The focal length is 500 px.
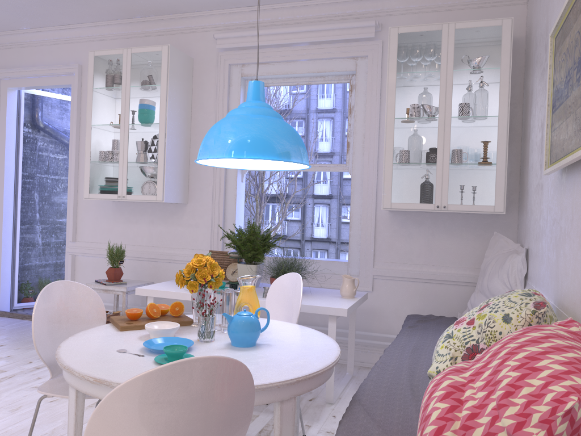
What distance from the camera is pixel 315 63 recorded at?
4.22 metres

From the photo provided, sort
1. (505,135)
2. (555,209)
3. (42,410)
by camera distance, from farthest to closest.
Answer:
(505,135), (42,410), (555,209)

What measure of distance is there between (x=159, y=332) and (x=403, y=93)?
2.41 m

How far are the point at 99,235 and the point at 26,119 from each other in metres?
1.76

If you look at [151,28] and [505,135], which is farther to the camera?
[151,28]

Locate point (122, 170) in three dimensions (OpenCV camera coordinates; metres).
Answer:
(-1.43, -0.41, 4.30)

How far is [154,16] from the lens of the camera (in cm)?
458

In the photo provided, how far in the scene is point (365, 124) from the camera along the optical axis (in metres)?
4.04

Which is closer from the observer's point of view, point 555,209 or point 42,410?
point 555,209

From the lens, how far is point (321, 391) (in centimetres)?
337

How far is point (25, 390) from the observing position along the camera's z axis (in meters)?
3.18

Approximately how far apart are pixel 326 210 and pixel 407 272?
3.72 metres

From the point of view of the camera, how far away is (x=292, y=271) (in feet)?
11.1

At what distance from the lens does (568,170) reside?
206 centimetres

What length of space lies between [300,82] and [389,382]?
2.93 metres

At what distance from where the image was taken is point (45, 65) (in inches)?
200

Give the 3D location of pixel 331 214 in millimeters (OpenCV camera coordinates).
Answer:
(610, -47, 7561)

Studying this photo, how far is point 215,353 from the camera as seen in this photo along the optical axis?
6.37 feet

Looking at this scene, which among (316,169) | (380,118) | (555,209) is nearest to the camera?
(555,209)

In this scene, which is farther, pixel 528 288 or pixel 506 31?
pixel 506 31

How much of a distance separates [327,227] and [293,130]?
528 centimetres

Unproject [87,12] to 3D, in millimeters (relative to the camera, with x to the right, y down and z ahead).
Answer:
(-1846, -1862, 4567)

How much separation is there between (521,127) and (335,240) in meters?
4.12
